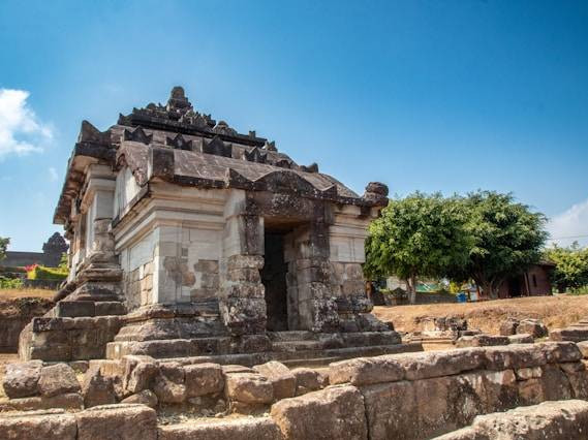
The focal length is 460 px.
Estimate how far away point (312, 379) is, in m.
4.672
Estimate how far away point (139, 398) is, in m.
4.174
